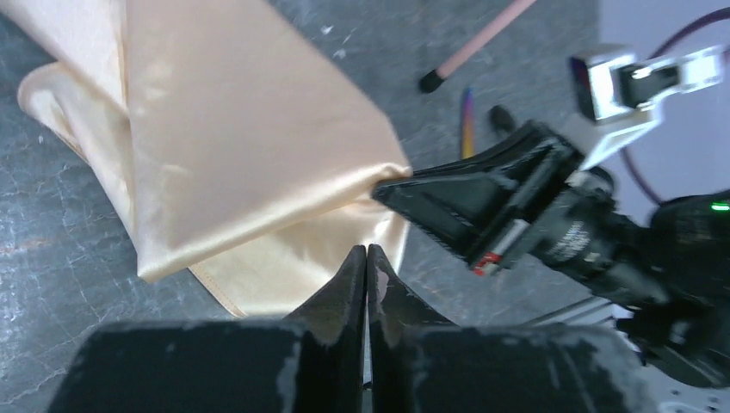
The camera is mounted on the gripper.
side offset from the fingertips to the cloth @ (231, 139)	left by 92 millimetres
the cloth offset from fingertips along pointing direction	118 millimetres
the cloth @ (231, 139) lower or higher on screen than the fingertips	higher
